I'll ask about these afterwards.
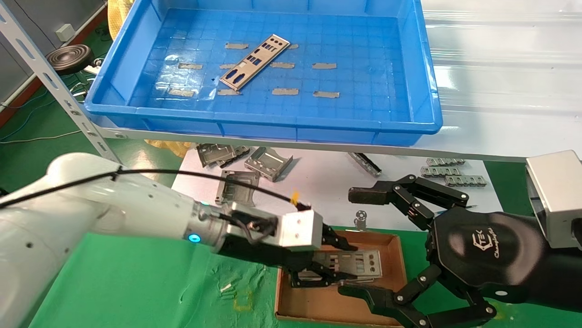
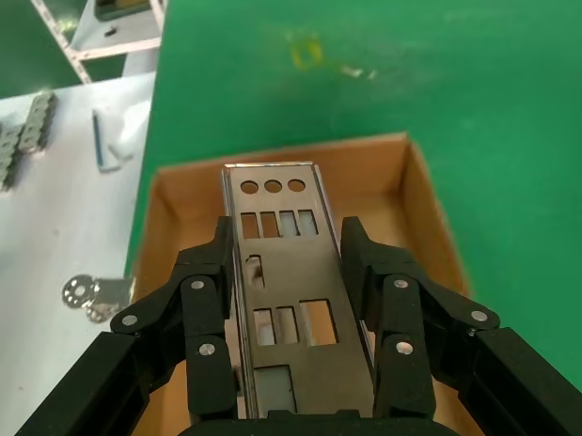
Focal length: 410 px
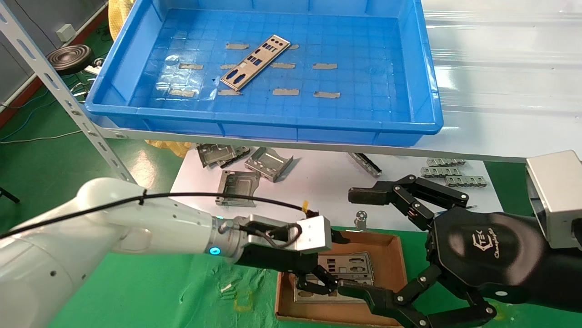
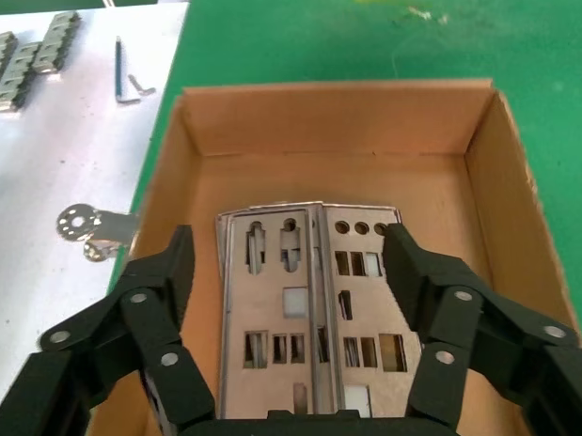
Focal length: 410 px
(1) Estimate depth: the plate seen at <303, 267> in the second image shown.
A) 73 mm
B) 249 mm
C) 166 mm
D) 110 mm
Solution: C)
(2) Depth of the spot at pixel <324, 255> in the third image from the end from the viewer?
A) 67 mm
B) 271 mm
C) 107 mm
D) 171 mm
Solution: D)
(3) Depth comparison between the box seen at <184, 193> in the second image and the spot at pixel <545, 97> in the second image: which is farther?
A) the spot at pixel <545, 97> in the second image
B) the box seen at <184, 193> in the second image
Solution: A)
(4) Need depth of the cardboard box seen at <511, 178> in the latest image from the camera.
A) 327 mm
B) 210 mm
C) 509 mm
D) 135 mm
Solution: B)
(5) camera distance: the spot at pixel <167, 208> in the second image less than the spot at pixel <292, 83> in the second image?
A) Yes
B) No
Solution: A)
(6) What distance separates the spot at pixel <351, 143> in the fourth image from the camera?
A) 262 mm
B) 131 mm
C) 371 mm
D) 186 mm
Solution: A)
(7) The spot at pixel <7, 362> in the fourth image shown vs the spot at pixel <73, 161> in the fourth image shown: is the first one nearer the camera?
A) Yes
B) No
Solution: A)
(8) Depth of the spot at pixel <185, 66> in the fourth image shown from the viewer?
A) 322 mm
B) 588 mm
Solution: A)
